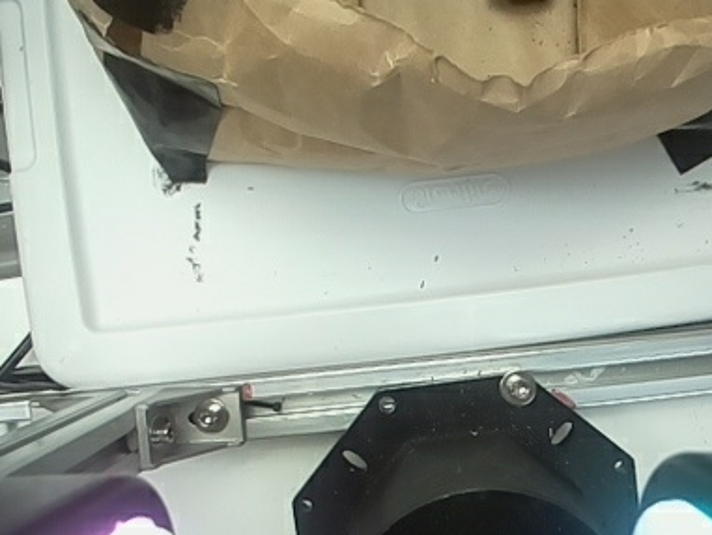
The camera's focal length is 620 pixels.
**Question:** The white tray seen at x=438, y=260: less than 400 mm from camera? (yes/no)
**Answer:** Yes.

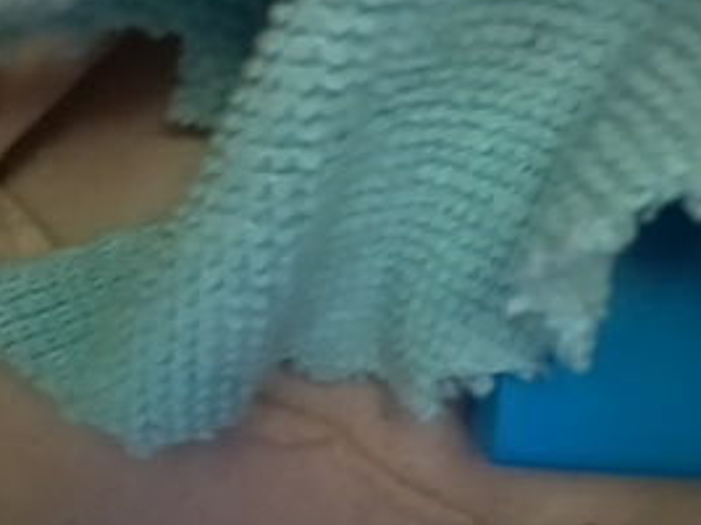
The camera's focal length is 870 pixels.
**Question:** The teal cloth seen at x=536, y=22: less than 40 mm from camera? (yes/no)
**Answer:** No.

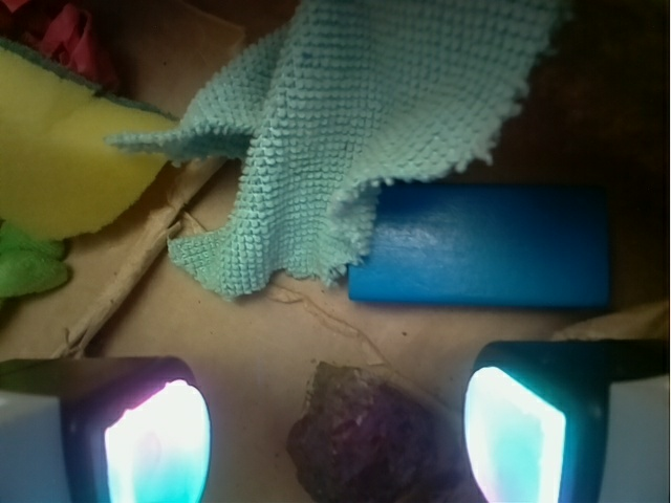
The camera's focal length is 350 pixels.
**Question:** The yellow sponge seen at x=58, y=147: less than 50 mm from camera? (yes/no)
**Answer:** No.

